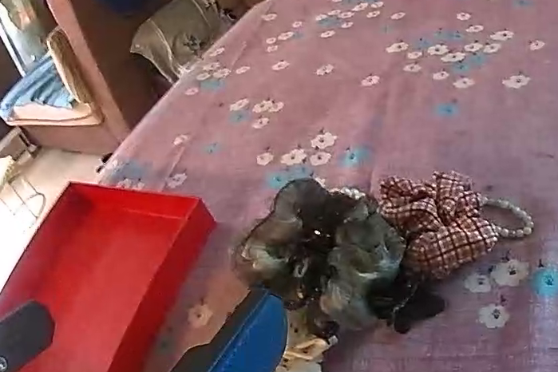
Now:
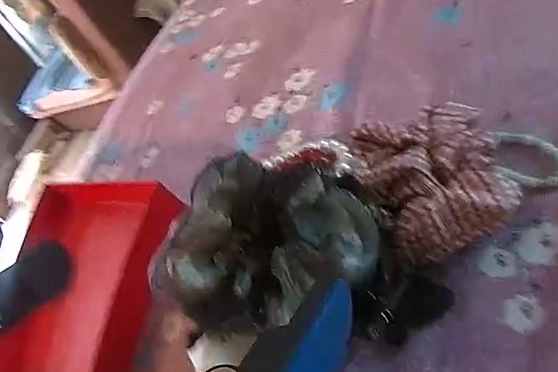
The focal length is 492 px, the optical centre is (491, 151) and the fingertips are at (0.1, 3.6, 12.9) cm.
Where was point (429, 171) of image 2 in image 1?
[436, 214]
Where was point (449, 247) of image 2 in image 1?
[448, 266]
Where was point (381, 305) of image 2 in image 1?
[394, 303]
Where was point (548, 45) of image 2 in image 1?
[523, 141]
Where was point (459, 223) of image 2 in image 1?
[456, 251]
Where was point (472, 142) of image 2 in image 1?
[468, 199]
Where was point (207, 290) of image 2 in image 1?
[275, 271]
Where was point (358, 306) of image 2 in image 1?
[372, 307]
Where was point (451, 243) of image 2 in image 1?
[450, 264]
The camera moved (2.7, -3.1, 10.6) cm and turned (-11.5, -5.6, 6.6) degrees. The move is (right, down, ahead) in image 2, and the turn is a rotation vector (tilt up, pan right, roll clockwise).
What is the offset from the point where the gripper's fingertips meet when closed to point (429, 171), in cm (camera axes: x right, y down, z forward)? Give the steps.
In image 1: (436, 214)
Lens distortion: small
With the camera's turn undone = (436, 214) rotated by (11.5, 5.6, -6.6) degrees = (486, 118)
Parallax in x = 486 − 429 = 57 px
Pixels from centre = 486 − 491 = -5 px
Depth = (focal length × move right − pixels from centre × move ahead) / parallax = (492 × 2.7 − (-5) × 10.6) / 57 = (1328.4 − (-53)) / 57 = 1381.4 / 57 = 24.2 cm
Right of the camera = (x − centre x) × depth / focal length = (429 − 491) × 24.2 / 492 = -3.0 cm
Down from the camera = (y − centre y) × depth / focal length = (171 − 151) × 24.2 / 492 = 1.0 cm
Offset = (right, down, depth) − fingertips = (-3.0, 1.0, 24.2) − (0.1, 3.6, 12.9) = (-3.1, -2.6, 11.3) cm
Between the fingers? no
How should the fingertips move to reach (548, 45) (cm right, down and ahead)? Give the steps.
In image 1: (523, 141)
Lens distortion: small
With the camera's turn undone = (523, 141) rotated by (11.5, 5.6, -6.6) degrees = (566, 33)
Parallax in x = 566 − 548 = 18 px
Pixels from centre = 566 − 491 = 75 px
Depth = (focal length × move right − pixels from centre × move ahead) / parallax = (492 × 2.7 − 75 × 10.6) / 18 = (1328.4 − 795) / 18 = 533.4 / 18 = 29.6 cm
Right of the camera = (x − centre x) × depth / focal length = (548 − 491) × 29.6 / 492 = 3.4 cm
Down from the camera = (y − centre y) × depth / focal length = (45 − 151) × 29.6 / 492 = -6.4 cm
Offset = (right, down, depth) − fingertips = (3.4, -6.4, 29.6) − (0.1, 3.6, 12.9) = (3.3, -10.0, 16.7) cm
Between the fingers? no
